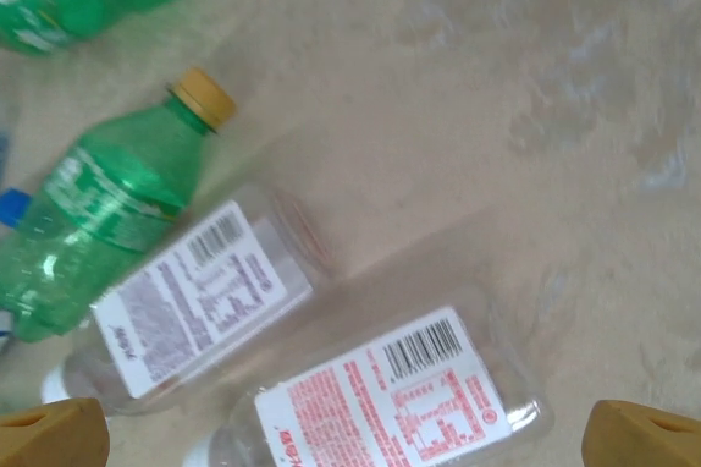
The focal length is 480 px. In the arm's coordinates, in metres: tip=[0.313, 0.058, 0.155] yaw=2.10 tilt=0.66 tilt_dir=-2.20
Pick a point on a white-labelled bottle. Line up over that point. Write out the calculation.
White-labelled bottle: pixel (217, 291)
Spot straight below the gripper: (420, 368)
Error right in the image ≈ -0.092 m
Error up in the image ≈ 0.031 m
Image right, in the arm's axes = (cos(yaw), sin(yaw)) = (cos(2.10), sin(2.10)) = (-0.505, 0.863)
Image up, in the arm's axes = (-sin(yaw), cos(yaw)) = (-0.863, -0.505)
Move = error right · image right + error up · image up = -0.092 · (-0.505, 0.863) + 0.031 · (-0.863, -0.505) = (0.020, -0.095) m
Goal = tip + move = (0.313, 0.058) + (0.020, -0.095) = (0.333, -0.037) m
Length of the move = √(0.020² + (-0.095)²) = 0.097 m
Already lined up (within 0.02 m)? 0.097 ≥ 0.02, so no
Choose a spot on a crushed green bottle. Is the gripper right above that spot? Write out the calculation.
Crushed green bottle: pixel (122, 183)
Spot straight below the gripper: (420, 368)
Error right in the image ≈ -0.132 m
Error up in the image ≈ 0.079 m
Image right, in the arm's axes = (cos(yaw), sin(yaw)) = (cos(2.10), sin(2.10)) = (-0.505, 0.863)
Image up, in the arm's axes = (-sin(yaw), cos(yaw)) = (-0.863, -0.505)
Move = error right · image right + error up · image up = -0.132 · (-0.505, 0.863) + 0.079 · (-0.863, -0.505) = (-0.002, -0.154) m
Goal = tip + move = (0.313, 0.058) + (-0.002, -0.154) = (0.311, -0.096) m
Length of the move = √((-0.002)² + (-0.154)²) = 0.154 m
Lined up (within 0.02 m)? 0.154 ≥ 0.02, so no
